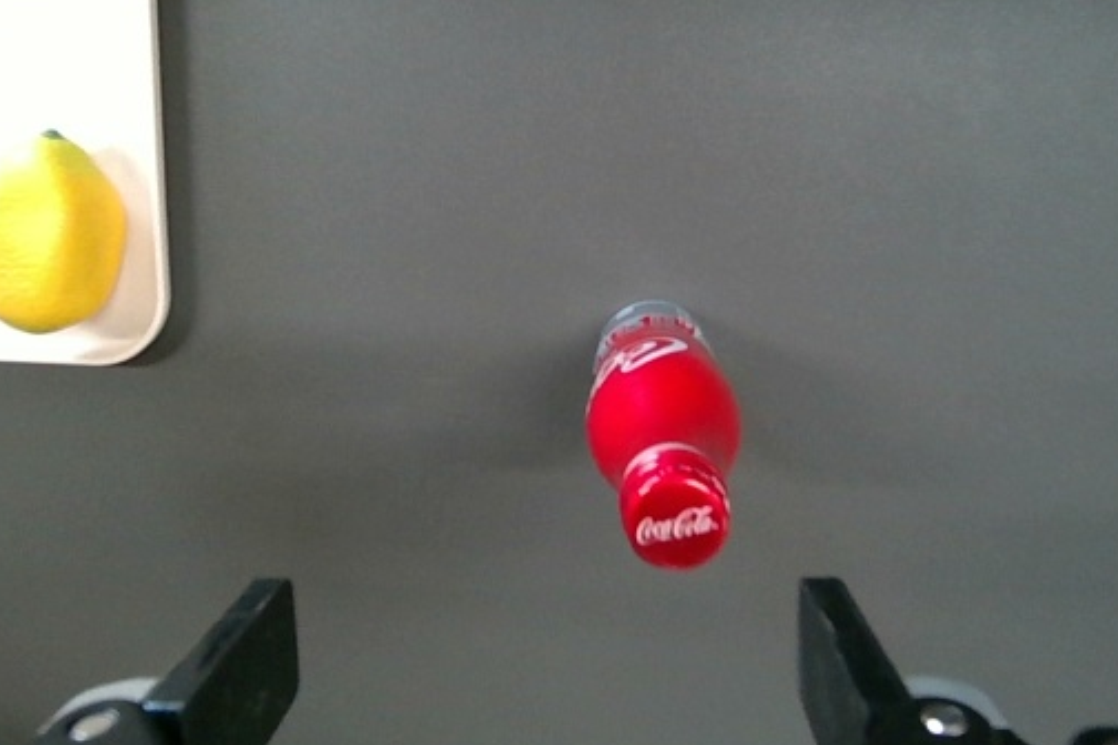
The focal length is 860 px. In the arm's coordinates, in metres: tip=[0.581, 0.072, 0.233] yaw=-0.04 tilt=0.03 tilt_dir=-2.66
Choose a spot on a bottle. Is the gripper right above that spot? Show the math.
Bottle: at (664, 426)
Going straight down, the gripper lands at: (585, 344)
Error right in the image: about 0.028 m
Error up in the image: about 0.003 m
Image right, in the arm's axes = (cos(yaw), sin(yaw)) = (cos(-0.04), sin(-0.04)) = (0.999, -0.040)
Image up, in the arm's axes = (-sin(yaw), cos(yaw)) = (0.040, 0.999)
Move = error right * image right + error up * image up = 0.028 * (0.999, -0.040) + 0.003 * (0.040, 0.999) = (0.028, 0.002) m
Target = tip + move = (0.581, 0.072) + (0.028, 0.002) = (0.609, 0.074) m
Distance to move = sqrt(0.028^2 + 0.002^2) = 0.028 m
Lined up (within 0.02 m)? 0.028 >= 0.02, so no
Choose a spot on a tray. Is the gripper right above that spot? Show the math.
Tray: at (143, 103)
Going straight down, the gripper lands at: (585, 344)
Error right in the image: about -0.194 m
Error up in the image: about 0.111 m
Image right, in the arm's axes = (cos(yaw), sin(yaw)) = (cos(-0.04), sin(-0.04)) = (0.999, -0.040)
Image up, in the arm's axes = (-sin(yaw), cos(yaw)) = (0.040, 0.999)
Move = error right * image right + error up * image up = -0.194 * (0.999, -0.040) + 0.111 * (0.040, 0.999) = (-0.189, 0.119) m
Target = tip + move = (0.581, 0.072) + (-0.189, 0.119) = (0.392, 0.191) m
Distance to move = sqrt((-0.189)^2 + 0.119^2) = 0.223 m
Lined up (within 0.02 m)? 0.223 >= 0.02, so no
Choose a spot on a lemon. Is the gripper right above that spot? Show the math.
Lemon: at (43, 233)
Going straight down, the gripper lands at: (585, 344)
Error right in the image: about -0.216 m
Error up in the image: about 0.056 m
Image right, in the arm's axes = (cos(yaw), sin(yaw)) = (cos(-0.04), sin(-0.04)) = (0.999, -0.040)
Image up, in the arm's axes = (-sin(yaw), cos(yaw)) = (0.040, 0.999)
Move = error right * image right + error up * image up = -0.216 * (0.999, -0.040) + 0.056 * (0.040, 0.999) = (-0.214, 0.065) m
Target = tip + move = (0.581, 0.072) + (-0.214, 0.065) = (0.367, 0.137) m
Distance to move = sqrt((-0.214)^2 + 0.065^2) = 0.224 m
Lined up (within 0.02 m)? 0.224 >= 0.02, so no
